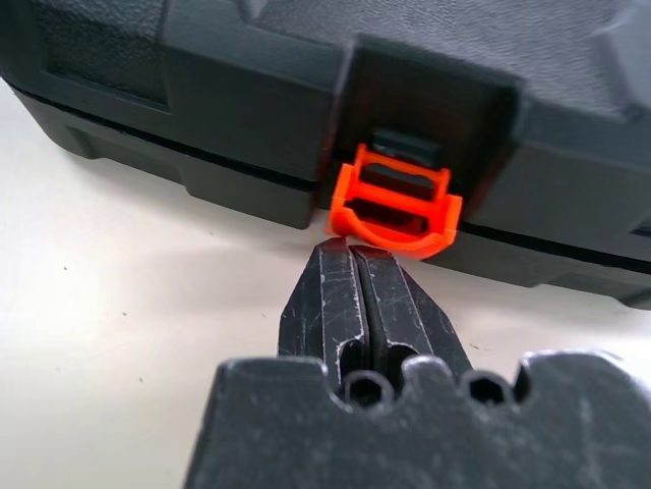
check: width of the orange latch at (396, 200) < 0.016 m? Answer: no
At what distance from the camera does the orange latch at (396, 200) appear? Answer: ~8.9 cm
